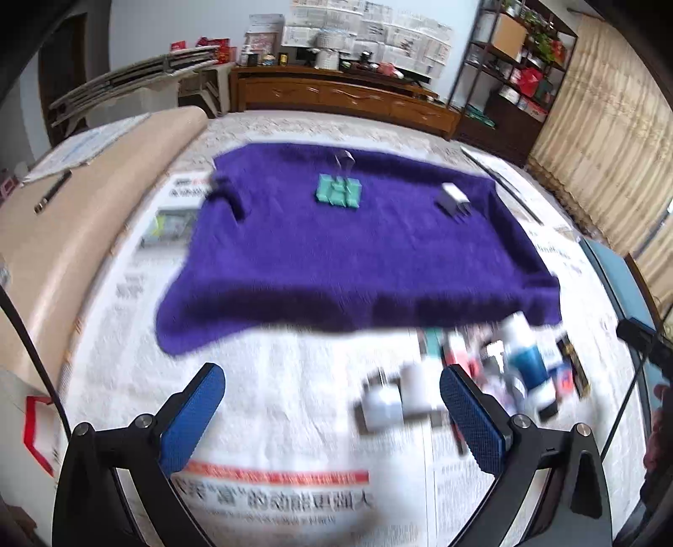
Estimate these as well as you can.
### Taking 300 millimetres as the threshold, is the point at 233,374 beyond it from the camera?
no

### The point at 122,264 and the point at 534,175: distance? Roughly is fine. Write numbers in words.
three thousand one hundred forty-two millimetres

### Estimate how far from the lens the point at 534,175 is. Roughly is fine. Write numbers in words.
one thousand eight hundred ninety-seven millimetres

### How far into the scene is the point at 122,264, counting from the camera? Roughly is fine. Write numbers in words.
one hundred seventy-eight millimetres

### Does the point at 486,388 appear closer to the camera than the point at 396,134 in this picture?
yes

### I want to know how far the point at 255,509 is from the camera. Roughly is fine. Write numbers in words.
one hundred one millimetres

